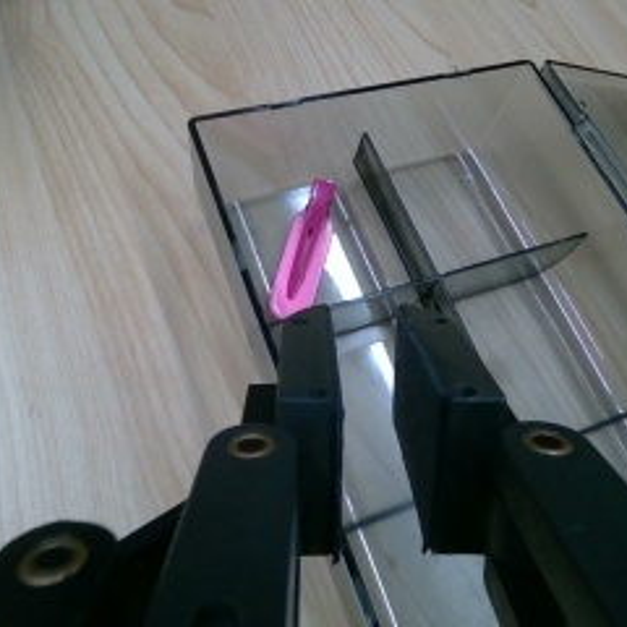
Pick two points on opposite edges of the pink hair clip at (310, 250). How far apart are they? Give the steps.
Actual size ≈ 1.5 cm
Endpoints: (285, 243), (325, 255)
Apparent size = √((325 - 285)² + (255 - 243)²) = 42 px
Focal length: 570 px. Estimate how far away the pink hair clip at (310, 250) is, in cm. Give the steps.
Depth = focal length × actual size / apparent size = 570 × 1.5 / 42 = 20.4 cm
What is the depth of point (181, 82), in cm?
23.1
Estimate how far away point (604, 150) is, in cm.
18.7
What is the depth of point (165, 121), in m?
0.221
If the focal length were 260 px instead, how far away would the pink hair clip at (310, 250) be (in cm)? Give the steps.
Depth = focal length × actual size / apparent size = 260 × 1.5 / 42 = 9.3 cm
